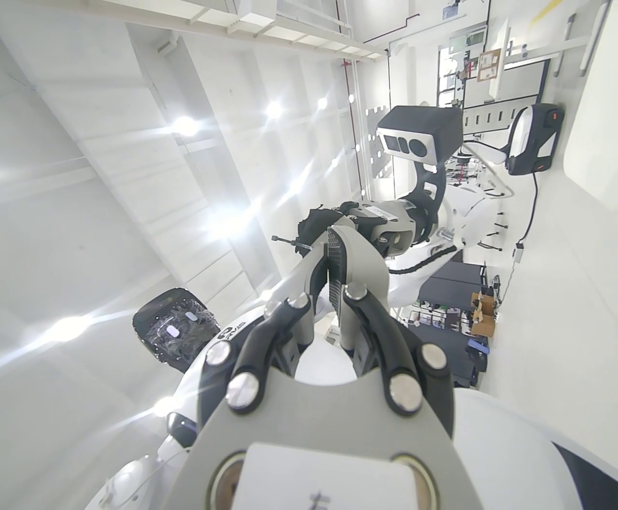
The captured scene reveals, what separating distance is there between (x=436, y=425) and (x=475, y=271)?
572.1 centimetres

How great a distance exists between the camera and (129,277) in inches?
135.26

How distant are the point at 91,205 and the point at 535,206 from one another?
5888 mm

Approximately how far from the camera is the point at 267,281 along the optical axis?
556.2cm

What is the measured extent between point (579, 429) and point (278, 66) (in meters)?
7.001

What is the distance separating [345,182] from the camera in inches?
293.91

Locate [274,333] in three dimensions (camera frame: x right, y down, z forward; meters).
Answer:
(-0.018, 0.033, 0.073)

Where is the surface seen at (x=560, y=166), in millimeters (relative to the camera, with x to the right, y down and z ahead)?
(2279, -702, 2108)

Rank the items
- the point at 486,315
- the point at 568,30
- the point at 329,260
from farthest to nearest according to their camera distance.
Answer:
the point at 486,315 → the point at 568,30 → the point at 329,260

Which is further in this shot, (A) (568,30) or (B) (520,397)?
(B) (520,397)

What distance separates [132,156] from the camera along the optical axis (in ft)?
10.663

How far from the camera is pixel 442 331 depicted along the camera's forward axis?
4.612 m

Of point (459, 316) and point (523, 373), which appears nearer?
point (523, 373)

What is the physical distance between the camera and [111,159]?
3.078 metres

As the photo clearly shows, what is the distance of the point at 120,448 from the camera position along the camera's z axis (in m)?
3.465

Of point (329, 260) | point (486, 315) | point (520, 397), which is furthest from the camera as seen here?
point (486, 315)

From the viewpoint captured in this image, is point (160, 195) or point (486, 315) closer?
point (160, 195)

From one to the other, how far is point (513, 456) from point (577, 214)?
239.1cm

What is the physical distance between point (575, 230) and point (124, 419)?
6.352 metres

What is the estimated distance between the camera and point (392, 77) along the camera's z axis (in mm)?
6372

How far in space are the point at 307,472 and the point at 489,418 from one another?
0.379m

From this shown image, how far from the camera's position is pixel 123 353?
3.417 metres

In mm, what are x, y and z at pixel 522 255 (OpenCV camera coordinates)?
(2625, 232, 2904)
